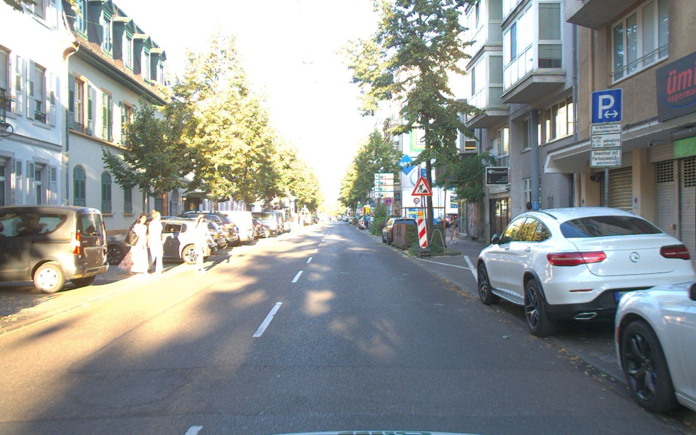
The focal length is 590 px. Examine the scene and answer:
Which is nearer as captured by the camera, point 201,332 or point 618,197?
point 201,332

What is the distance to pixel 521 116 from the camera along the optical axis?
2505 centimetres

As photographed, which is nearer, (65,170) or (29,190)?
(29,190)

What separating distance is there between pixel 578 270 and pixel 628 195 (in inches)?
427

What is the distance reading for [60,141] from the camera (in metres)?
25.4

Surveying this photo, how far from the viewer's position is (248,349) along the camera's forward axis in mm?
6748

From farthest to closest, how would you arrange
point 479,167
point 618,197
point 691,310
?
point 479,167 > point 618,197 > point 691,310

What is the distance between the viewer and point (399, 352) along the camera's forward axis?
6.70m

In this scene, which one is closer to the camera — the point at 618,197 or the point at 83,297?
the point at 83,297

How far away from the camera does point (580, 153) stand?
15.9 meters

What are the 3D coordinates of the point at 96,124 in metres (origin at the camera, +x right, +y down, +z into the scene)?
(-12.85, -4.24, 29.24)

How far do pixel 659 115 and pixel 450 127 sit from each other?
10.8 m

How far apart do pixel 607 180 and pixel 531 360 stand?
1323cm

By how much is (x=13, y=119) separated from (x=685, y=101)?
21.7m

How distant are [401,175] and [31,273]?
58886 mm

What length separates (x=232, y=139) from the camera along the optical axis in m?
32.1

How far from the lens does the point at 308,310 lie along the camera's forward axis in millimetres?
9604

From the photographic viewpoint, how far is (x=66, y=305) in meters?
11.1

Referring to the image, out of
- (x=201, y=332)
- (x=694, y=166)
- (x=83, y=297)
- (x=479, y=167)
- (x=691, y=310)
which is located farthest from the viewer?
(x=479, y=167)

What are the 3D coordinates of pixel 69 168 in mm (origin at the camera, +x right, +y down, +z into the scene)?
(-12719, -1930, 26210)

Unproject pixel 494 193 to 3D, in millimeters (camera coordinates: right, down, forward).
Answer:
(7044, -991, 29189)

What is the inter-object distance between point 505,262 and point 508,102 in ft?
49.4

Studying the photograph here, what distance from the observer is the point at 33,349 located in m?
7.30
